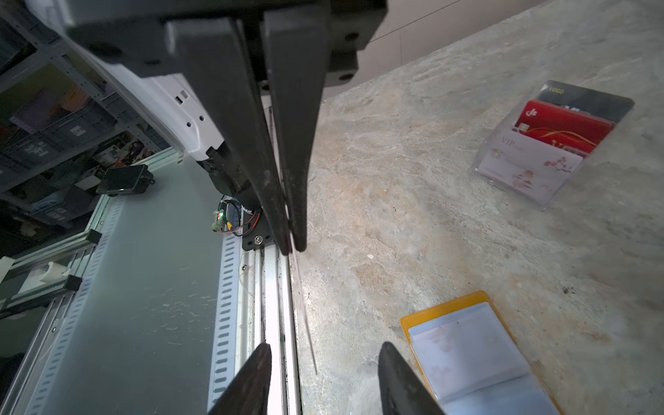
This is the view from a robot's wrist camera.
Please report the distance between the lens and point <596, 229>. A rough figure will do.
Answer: 28 centimeters
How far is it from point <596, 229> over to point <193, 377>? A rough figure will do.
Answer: 56 centimeters
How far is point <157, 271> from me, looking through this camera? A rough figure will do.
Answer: 47 centimeters
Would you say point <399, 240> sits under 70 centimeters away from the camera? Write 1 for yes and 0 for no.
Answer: 1
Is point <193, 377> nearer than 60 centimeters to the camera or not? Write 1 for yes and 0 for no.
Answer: 1
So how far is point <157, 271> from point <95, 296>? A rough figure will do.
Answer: 16 centimeters
